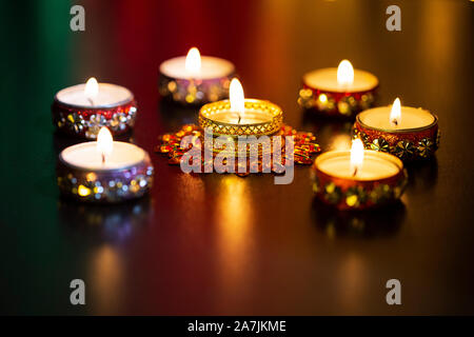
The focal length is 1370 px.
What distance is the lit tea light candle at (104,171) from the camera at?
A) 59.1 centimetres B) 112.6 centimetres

A

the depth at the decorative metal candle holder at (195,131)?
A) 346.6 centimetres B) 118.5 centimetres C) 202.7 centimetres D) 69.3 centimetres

D

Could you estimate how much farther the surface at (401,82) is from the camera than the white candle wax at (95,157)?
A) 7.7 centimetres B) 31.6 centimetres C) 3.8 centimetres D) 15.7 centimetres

D

